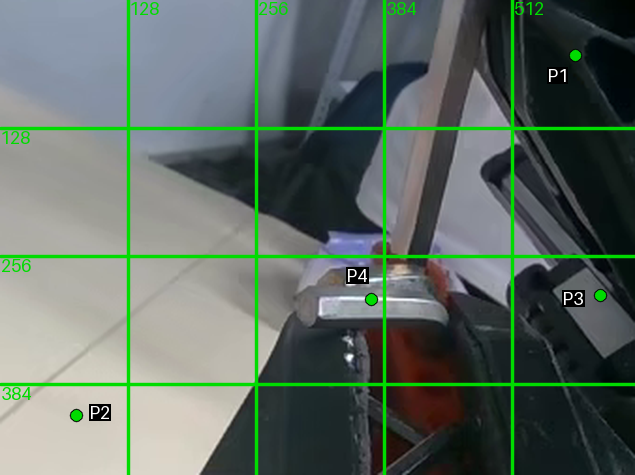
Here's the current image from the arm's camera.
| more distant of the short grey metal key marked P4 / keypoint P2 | keypoint P2 |
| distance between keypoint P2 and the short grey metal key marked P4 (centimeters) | 31 |
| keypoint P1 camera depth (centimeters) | 8 |
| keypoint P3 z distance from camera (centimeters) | 10 |
